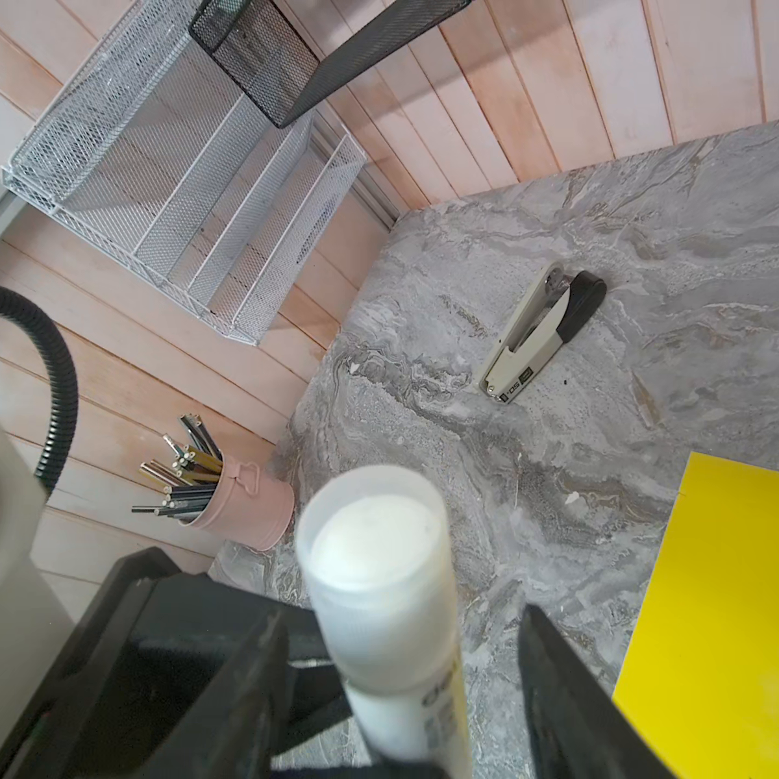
Question: Give me the range from the camera to the stapler located at 557,304. Measure in m. Just the number.
Answer: 0.427

Question: How long is the stapler located at 557,304, as best you can tell? Measure in m. Just the number.
Answer: 0.146

Question: To pick up the stapler located at 557,304, how wide is it across? Measure in m. Just the number.
Answer: 0.055

Question: Tell me the distance between the stapler located at 557,304 and the white glue stick located at 419,709. Measure in m. Just the number.
Answer: 0.403

Question: Work out how far the white glue stick located at 419,709 is from the camera's viewpoint. Measure in m. Just the number.
Answer: 0.076

